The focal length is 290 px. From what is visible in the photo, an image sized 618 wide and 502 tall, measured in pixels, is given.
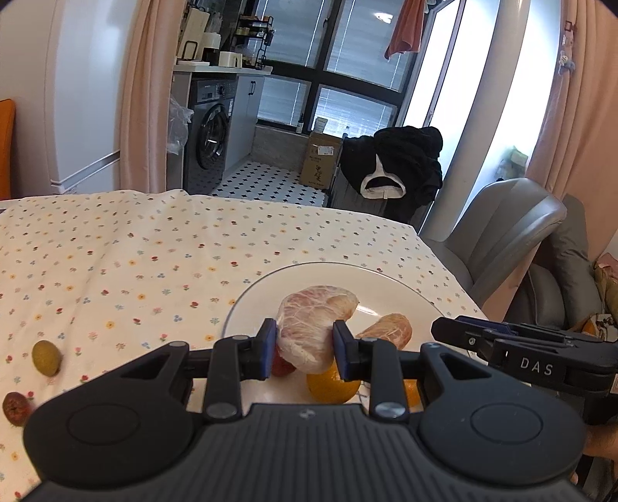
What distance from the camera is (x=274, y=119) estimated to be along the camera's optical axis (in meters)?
2.52

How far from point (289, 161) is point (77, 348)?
2.63 meters

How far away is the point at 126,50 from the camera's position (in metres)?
0.65

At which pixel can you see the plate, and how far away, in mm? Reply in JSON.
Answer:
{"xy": [386, 278], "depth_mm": 280}

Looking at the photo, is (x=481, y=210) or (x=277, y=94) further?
(x=277, y=94)

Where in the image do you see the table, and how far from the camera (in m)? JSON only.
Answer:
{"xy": [116, 247], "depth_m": 0.256}

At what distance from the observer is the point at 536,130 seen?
0.84 meters

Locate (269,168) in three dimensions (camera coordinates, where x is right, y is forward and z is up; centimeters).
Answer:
(-35.0, 258.4, 84.4)

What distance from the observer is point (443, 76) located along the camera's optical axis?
54.71 inches

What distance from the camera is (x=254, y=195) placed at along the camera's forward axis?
2.05m

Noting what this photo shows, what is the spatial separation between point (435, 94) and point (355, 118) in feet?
3.50

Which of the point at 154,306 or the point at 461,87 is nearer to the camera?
the point at 154,306

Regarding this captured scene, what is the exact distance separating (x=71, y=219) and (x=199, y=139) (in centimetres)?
137.5

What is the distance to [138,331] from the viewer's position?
0.660ft

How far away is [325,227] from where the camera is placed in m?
0.42

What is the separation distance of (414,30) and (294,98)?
4.408 ft

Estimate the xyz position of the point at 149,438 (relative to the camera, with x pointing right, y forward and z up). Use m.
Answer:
(-0.033, 0.045, -0.038)

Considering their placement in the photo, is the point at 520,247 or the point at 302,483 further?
the point at 520,247

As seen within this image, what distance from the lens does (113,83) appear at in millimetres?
680

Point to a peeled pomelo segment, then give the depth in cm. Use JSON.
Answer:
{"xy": [309, 328], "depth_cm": 14.6}
